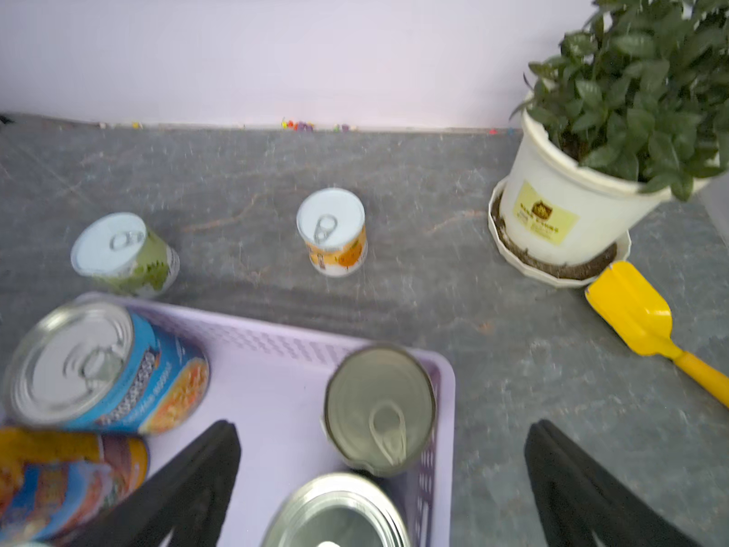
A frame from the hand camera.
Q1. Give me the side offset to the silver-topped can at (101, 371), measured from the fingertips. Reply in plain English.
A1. Estimate: 19.7 centimeters left.

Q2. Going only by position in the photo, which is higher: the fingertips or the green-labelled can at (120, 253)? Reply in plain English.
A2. In the photo, the green-labelled can at (120, 253) appears higher than the fingertips.

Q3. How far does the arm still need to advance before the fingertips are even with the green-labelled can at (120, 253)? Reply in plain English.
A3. 23.1 centimeters from the fingertips.

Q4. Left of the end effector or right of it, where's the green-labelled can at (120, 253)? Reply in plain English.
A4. Left, I think.

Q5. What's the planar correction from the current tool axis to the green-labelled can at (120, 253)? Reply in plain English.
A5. It's 27.7 centimeters left and 4.6 centimeters down.

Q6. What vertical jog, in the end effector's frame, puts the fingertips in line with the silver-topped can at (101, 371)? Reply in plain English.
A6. It's 7.0 centimeters down.

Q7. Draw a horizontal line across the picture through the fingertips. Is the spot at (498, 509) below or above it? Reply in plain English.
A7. The spot at (498, 509) appears below the fingertips in the picture.

